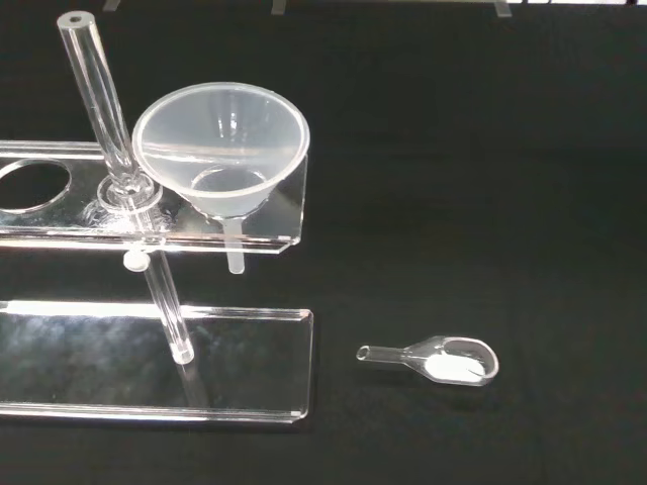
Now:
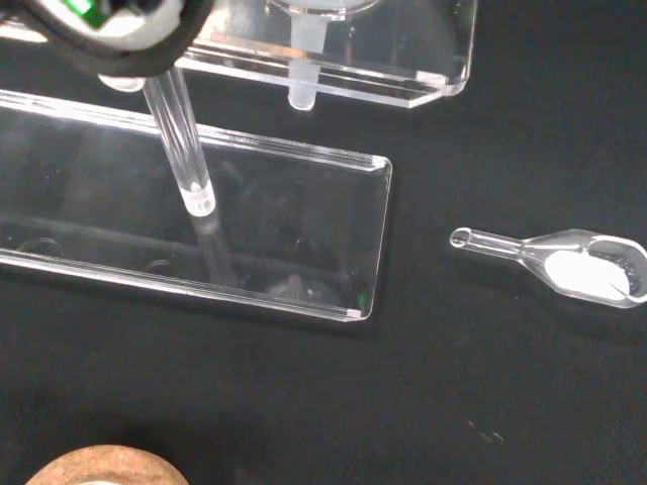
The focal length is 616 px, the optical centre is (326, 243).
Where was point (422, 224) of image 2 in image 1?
[338, 350]
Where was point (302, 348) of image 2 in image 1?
[262, 444]
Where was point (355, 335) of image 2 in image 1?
[299, 432]
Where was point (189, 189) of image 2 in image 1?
[175, 342]
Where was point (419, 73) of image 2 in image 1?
[279, 236]
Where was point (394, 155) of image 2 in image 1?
[313, 307]
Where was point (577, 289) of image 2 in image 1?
[447, 377]
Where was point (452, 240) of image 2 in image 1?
[358, 356]
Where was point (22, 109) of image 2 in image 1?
[58, 312]
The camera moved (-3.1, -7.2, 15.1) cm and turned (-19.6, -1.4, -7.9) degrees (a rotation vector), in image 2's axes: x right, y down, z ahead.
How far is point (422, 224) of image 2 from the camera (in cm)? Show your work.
Match in image 1: (338, 350)
Lens distortion: small
With the camera's turn undone = (338, 350) rotated by (19.6, 1.4, 7.9) degrees = (353, 140)
Disparity in y = 140 − 224 = -84 px
Pixels from centre = 140 − 243 = -103 px
Depth = (focal length × move down − pixels from centre × move ahead) ÷ disparity = (616 × (-7.2) − (-103) × 15.1) ÷ (-84) = (-4435.2 − (-1555.3)) ÷ (-84) = -2879.9 ÷ (-84) = 34.3 cm
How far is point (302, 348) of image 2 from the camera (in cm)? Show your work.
Match in image 1: (262, 444)
Lens distortion: small
With the camera's turn undone = (262, 444) rotated by (19.6, 1.4, 7.9) degrees = (268, 218)
Disparity in y = 218 − 348 = -130 px
Pixels from centre = 218 − 243 = -25 px
Depth = (focal length × move down − pixels from centre × move ahead) ÷ disparity = (616 × (-7.2) − (-25) × 15.1) ÷ (-130) = (-4435.2 − (-377.5)) ÷ (-130) = -4057.7 ÷ (-130) = 31.2 cm
